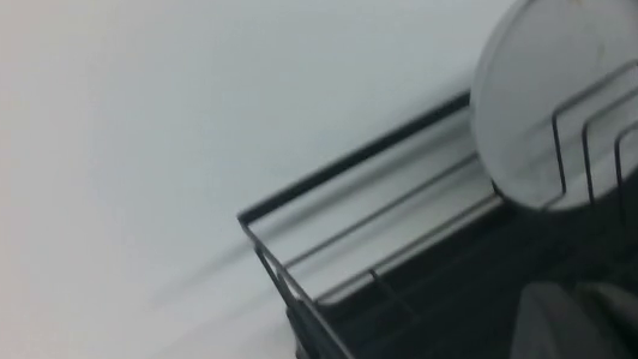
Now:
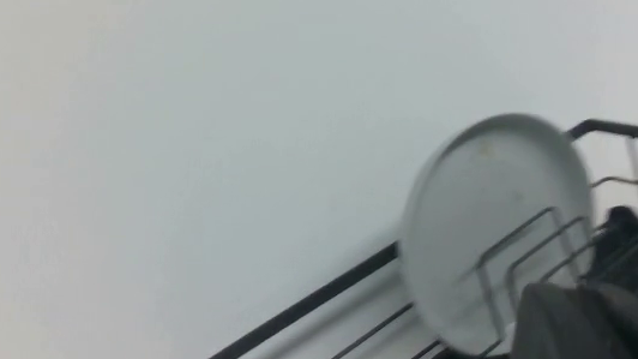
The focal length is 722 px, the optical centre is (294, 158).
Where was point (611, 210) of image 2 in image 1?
out of view
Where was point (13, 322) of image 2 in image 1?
[77, 150]
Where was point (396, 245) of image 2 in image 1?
[465, 95]
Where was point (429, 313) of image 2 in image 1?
[492, 166]
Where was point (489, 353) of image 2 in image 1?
[550, 207]
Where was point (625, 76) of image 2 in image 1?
out of view
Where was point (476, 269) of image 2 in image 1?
[548, 123]
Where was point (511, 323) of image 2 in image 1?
[578, 180]
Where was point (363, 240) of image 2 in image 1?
[429, 89]
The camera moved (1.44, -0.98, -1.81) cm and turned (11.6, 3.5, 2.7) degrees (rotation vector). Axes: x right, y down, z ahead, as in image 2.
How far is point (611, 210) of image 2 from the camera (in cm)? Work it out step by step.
In image 1: out of view, so can't triangulate
Depth by eye ≈ 65.6 cm
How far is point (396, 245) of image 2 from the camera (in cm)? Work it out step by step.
In image 1: (465, 95)
Lens distortion: small
With the camera's turn undone = (465, 95) rotated by (-11.6, -3.5, -2.7) degrees = (419, 235)
Parallax in x = 419 - 396 = 23 px
Pixels from centre = 419 - 294 = 125 px
Depth = (focal length * move right - pixels from centre * move ahead) / parallax = (722 * 1.44 - 125 * (-1.81)) / 23 = (1039.68 - (-226.25)) / 23 = 1265.93 / 23 = 55.0 cm
